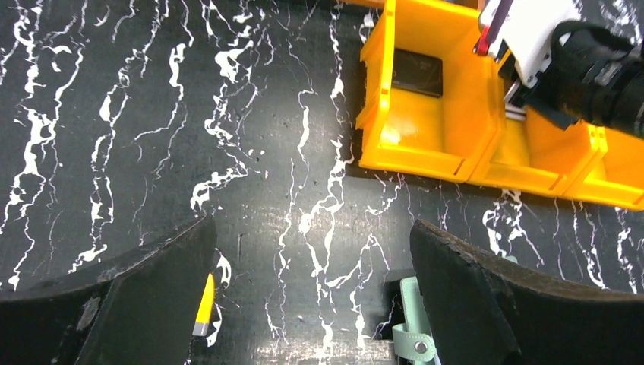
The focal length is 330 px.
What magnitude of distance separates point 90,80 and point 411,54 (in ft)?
1.17

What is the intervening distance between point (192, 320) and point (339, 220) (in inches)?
9.01

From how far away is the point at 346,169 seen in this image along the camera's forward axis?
1.169 ft

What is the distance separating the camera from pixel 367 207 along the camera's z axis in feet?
1.15

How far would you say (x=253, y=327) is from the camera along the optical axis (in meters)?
0.30

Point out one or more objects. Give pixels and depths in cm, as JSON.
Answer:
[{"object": "black credit card", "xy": [414, 72], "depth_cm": 39.8}]

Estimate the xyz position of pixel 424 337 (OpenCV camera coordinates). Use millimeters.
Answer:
(91, 126, 272)

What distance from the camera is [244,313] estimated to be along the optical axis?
0.983 ft

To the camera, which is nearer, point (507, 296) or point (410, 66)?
point (507, 296)

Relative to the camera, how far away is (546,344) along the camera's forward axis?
62 millimetres

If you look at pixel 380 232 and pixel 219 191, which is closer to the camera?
pixel 219 191

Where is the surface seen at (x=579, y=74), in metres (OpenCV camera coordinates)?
(0.206, -0.087, 0.253)

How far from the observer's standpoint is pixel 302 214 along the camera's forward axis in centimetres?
33.4

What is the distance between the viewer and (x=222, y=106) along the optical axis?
13.56 inches

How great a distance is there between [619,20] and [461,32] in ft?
1.23

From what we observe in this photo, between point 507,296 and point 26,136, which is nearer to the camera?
point 507,296

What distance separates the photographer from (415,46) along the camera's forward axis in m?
0.40

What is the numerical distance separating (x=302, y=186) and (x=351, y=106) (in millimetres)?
113
